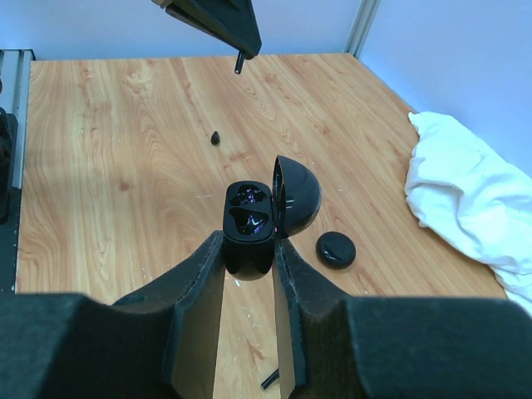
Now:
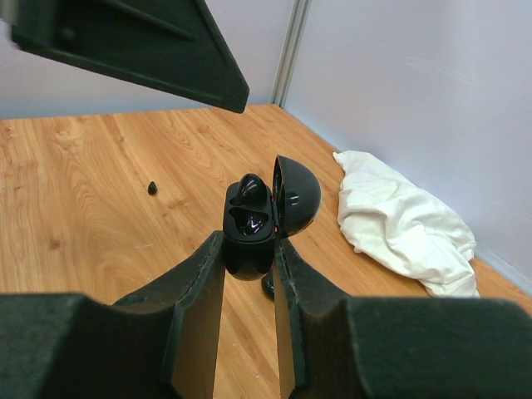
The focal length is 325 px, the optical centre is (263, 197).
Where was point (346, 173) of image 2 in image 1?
[421, 137]
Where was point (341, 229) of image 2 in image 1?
[407, 200]
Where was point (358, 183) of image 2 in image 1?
[434, 151]
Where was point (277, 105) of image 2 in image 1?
[351, 54]
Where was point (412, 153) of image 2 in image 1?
[506, 120]
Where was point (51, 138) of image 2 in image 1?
[124, 80]
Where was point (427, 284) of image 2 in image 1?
[498, 271]
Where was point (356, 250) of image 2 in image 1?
[421, 224]
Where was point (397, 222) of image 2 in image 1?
[474, 199]
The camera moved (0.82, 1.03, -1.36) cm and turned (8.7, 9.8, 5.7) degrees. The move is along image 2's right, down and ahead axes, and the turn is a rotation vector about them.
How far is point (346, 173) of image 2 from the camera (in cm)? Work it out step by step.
Same point in image 1: (421, 137)
Lens distortion: small
Without the rotation = (421, 137) rotated by (-8.7, -9.8, -5.7) degrees = (351, 178)
Shift in x = 351 - 346 = 5 px, too small to triangulate
Depth by eye ~ 67.2 cm
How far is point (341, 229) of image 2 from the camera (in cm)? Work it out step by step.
Same point in image 1: (407, 200)
Lens distortion: small
Without the rotation = (407, 200) rotated by (-8.7, -9.8, -5.7) degrees = (348, 237)
Shift in y = 237 - 229 = 8 px, too small to triangulate
Depth by eye ~ 51.6 cm
